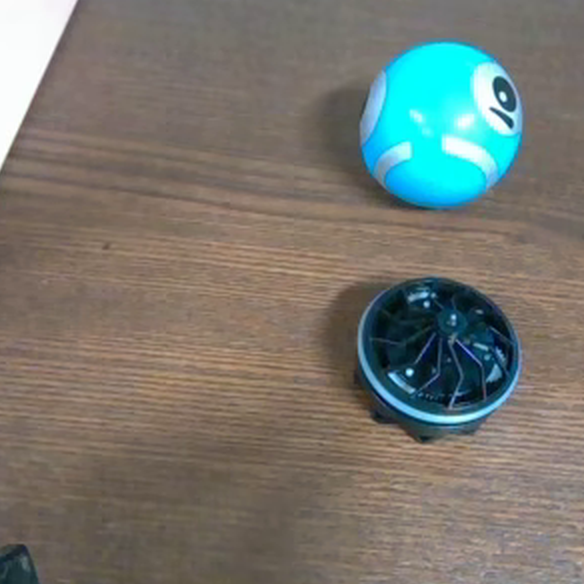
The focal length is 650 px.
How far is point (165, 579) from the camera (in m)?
0.185
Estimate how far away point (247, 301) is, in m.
0.236
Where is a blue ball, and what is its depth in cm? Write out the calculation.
Location: (441, 129)
Edges: (382, 184), (499, 66)
Span in the image = √((499 − 382)² + (184 − 66)²) = 166 px
Real span ≈ 5.7 cm
Depth = focal length × real span ÷ span in the image = 650 × 5.7 ÷ 166 = 22.3 cm
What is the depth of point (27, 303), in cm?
22.6
